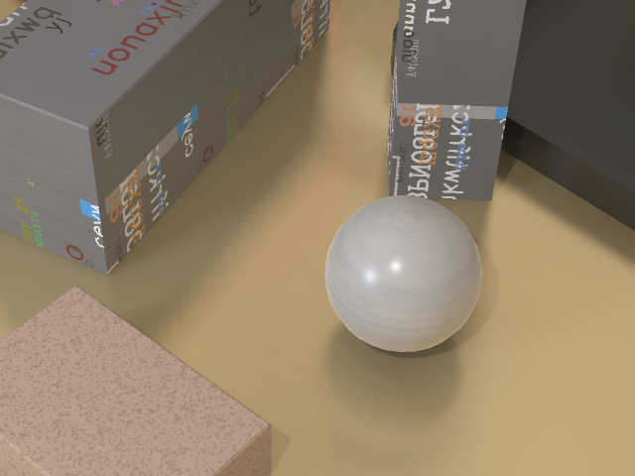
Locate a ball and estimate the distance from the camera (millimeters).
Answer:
(403,274), 427 millimeters

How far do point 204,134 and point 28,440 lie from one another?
17.1 cm

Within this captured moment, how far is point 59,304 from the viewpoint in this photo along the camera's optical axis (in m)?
0.439

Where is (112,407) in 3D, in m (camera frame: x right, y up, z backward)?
(-0.067, -0.055, -0.408)

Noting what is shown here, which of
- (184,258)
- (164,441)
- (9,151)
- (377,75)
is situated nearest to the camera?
(164,441)

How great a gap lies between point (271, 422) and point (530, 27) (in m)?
0.265

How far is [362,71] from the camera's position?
1.922 ft

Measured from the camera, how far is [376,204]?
0.446m

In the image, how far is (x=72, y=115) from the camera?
441 millimetres

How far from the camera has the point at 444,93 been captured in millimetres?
486

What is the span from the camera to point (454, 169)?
51.3 cm

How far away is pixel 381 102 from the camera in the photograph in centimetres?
57.0

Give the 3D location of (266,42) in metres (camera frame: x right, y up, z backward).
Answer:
(-0.022, 0.085, -0.547)

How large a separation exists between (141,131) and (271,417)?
0.118 metres

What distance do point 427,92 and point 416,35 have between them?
2.8cm

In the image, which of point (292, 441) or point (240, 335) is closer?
point (292, 441)

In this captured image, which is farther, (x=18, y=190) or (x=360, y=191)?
(x=360, y=191)

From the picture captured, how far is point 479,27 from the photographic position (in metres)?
0.463
